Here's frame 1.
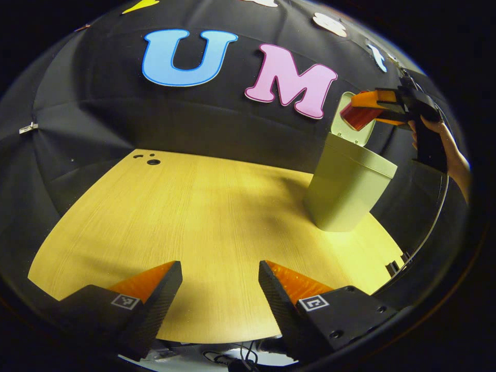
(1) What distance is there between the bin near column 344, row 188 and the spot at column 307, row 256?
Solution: 203 mm
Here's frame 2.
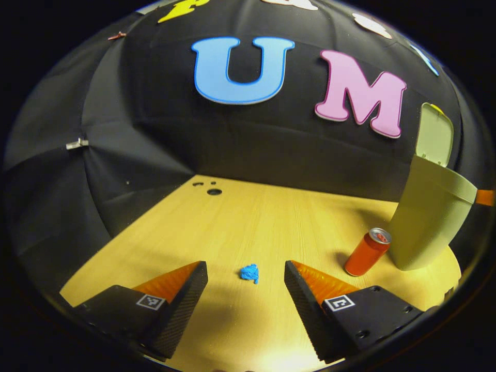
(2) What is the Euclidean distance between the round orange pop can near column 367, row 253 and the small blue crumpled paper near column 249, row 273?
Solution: 217 mm
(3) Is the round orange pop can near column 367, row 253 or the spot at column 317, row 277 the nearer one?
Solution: the spot at column 317, row 277
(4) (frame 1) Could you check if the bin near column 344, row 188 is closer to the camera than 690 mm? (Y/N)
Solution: Y
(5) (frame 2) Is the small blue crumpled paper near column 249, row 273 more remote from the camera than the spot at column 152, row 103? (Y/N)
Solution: N
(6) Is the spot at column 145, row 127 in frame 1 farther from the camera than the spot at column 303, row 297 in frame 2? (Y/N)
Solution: Y
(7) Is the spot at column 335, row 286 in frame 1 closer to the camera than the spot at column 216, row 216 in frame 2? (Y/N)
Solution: Y
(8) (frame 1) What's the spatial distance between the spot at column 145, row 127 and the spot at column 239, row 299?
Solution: 705 mm
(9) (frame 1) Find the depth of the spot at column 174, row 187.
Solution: 450 mm
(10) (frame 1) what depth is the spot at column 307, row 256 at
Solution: 335 mm
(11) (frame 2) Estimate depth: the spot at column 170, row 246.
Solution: 298 mm
